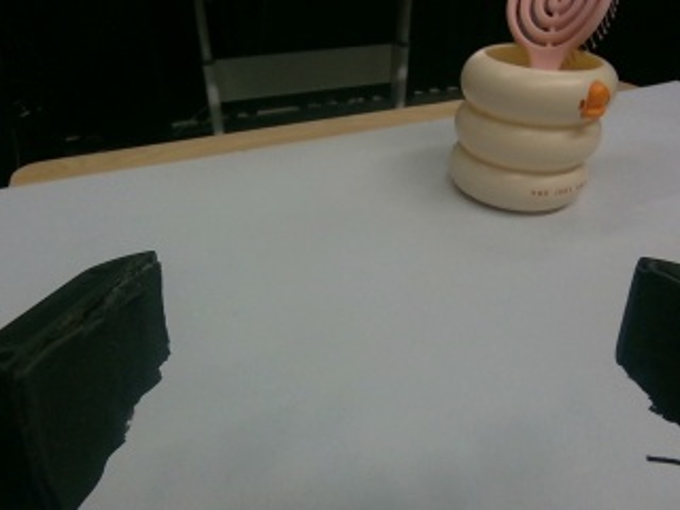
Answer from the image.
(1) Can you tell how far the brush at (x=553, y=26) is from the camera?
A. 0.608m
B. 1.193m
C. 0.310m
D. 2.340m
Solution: C
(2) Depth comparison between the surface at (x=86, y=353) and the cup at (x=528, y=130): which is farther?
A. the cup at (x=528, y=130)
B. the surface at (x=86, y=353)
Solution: A
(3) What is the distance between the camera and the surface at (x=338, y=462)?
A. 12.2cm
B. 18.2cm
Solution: B
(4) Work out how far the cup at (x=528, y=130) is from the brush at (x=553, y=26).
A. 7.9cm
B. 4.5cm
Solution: A
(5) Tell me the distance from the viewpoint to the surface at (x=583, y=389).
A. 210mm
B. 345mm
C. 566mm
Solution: A
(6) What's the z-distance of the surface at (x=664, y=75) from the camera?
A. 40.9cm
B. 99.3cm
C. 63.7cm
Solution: B
